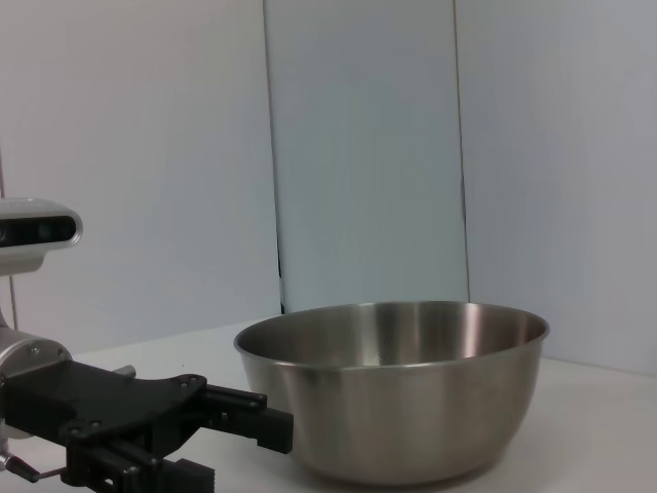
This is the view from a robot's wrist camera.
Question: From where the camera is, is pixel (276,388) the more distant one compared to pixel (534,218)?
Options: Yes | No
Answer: No

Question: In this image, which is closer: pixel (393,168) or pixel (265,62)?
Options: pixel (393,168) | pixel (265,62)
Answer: pixel (393,168)

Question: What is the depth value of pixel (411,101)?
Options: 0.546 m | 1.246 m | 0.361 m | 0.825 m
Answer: 0.825 m

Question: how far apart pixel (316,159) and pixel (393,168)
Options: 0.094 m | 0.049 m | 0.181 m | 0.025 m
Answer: 0.181 m

